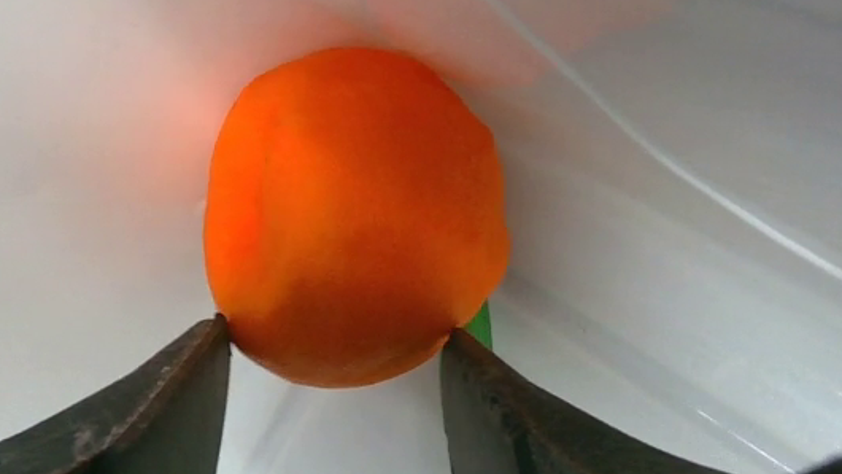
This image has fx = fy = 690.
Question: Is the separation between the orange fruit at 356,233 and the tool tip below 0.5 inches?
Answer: nope

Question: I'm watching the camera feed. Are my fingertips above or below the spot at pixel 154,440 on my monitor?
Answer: In the photo, the fingertips are above the spot at pixel 154,440.

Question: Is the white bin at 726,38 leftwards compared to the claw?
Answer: nope

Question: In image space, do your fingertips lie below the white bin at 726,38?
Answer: Yep.

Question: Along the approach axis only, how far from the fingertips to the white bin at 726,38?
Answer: The white bin at 726,38 is 2.0 inches ahead.

